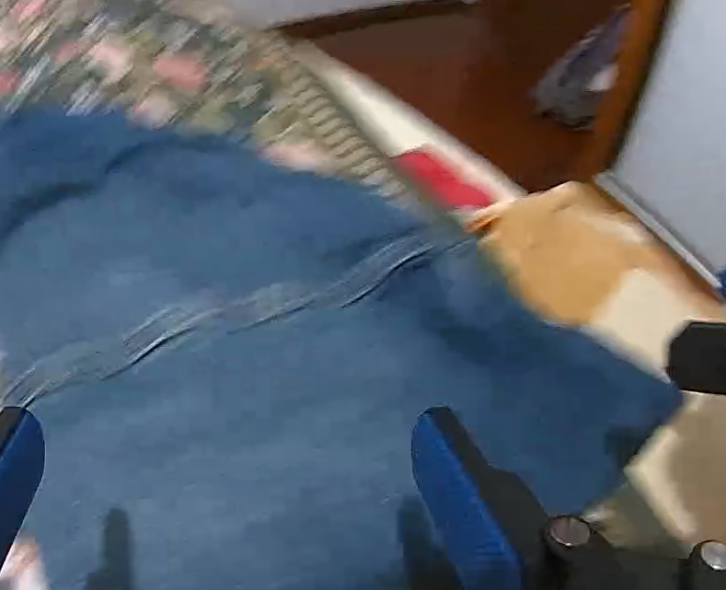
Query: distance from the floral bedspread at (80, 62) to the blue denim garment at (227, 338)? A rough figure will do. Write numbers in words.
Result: thirty-seven centimetres
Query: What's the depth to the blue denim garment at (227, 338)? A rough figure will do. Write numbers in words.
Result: twenty-one centimetres
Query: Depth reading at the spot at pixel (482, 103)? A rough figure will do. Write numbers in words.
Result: one hundred sixty-three centimetres
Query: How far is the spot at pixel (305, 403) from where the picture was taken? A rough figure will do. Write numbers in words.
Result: twenty centimetres
